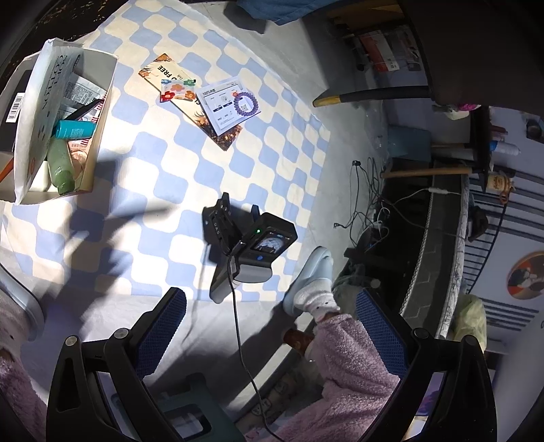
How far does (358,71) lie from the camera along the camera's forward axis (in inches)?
30.11

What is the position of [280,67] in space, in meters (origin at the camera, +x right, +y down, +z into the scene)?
(0.030, -0.423, 0.452)

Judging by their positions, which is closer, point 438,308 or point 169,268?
point 169,268

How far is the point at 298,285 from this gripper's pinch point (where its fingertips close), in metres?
0.523

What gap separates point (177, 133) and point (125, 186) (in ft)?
0.429

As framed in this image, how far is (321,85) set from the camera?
577mm

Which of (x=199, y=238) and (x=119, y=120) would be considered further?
(x=199, y=238)

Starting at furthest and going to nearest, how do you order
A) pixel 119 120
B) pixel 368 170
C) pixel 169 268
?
pixel 368 170
pixel 169 268
pixel 119 120

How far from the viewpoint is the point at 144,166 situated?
30.5 centimetres

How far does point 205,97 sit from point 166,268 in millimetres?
338

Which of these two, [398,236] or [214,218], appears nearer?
[214,218]

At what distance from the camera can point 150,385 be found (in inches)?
13.67

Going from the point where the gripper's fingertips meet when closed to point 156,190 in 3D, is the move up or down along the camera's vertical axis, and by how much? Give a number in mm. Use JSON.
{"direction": "up", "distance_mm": 97}

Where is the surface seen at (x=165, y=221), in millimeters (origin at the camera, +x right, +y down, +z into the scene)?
(-186, -8, 352)

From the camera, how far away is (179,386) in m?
0.404

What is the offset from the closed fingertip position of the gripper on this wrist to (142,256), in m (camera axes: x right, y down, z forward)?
(-0.225, 0.019, 0.199)

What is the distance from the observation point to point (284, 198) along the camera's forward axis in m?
0.545

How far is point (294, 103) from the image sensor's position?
50.7 centimetres

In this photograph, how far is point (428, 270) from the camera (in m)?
0.699

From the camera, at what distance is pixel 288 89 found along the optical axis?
0.485 metres

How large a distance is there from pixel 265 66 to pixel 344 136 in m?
0.423

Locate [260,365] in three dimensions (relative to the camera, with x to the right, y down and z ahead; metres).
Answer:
(-0.028, 0.470, 0.614)

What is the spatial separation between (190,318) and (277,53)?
69.3 cm

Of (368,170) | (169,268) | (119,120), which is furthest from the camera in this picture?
(368,170)

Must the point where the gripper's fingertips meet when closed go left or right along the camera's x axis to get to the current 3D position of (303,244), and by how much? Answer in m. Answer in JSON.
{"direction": "right", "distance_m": 0.106}

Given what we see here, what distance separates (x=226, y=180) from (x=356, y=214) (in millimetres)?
664

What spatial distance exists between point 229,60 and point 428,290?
1.005 m
